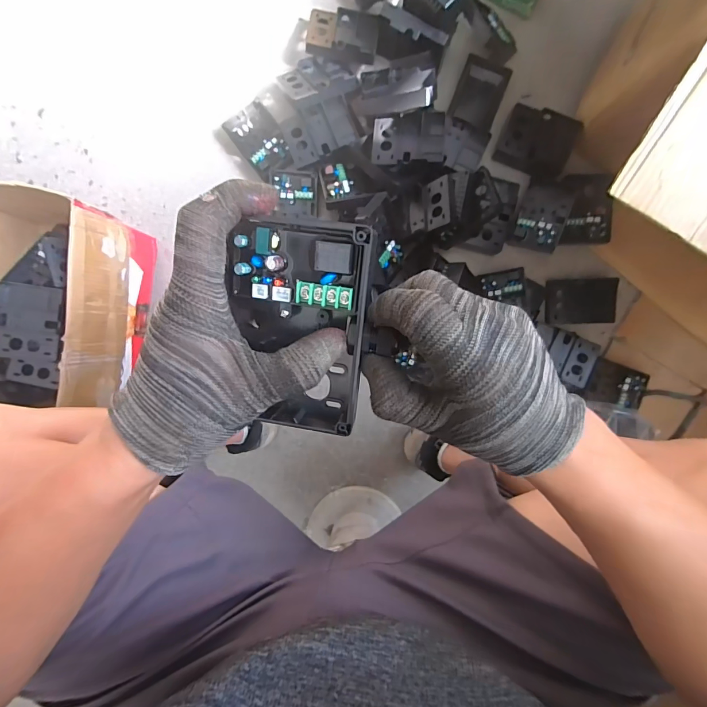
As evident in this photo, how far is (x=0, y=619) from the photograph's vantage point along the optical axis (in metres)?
0.209

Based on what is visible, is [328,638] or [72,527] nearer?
[72,527]

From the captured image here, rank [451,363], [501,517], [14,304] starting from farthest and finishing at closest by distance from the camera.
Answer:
[14,304]
[501,517]
[451,363]

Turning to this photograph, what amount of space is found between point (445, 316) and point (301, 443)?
62.0 centimetres

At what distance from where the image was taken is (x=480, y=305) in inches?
7.84

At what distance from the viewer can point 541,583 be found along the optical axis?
1.083ft

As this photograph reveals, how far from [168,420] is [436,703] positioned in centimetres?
26.1

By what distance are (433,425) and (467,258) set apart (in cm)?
57.1

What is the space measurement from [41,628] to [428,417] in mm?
257

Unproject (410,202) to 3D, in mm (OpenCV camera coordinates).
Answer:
(103, -269, 654)

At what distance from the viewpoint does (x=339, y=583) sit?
38.7 centimetres

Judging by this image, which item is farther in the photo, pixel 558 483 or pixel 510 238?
pixel 510 238

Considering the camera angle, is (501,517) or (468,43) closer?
(501,517)

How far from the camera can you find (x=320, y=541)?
73.4 cm

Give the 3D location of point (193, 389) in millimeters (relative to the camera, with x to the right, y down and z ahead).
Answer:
(-82, 18, 193)

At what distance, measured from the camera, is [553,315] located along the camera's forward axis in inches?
27.65

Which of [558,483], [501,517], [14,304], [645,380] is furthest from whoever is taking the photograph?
[645,380]

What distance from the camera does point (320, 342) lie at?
0.203m

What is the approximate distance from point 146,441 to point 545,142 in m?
0.769

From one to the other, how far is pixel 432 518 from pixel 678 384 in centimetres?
60.4

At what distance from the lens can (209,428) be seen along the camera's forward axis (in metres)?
0.198

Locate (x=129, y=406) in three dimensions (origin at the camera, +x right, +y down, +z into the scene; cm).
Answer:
(-11.6, 2.8, 19.5)

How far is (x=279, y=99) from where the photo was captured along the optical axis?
2.279ft
